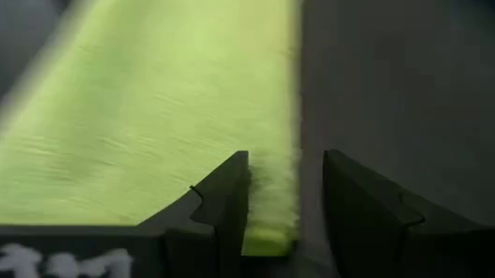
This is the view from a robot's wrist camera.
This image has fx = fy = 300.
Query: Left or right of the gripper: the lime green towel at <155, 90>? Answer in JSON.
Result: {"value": "left"}
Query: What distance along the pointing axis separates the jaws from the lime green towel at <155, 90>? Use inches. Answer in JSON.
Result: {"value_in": 1.6}
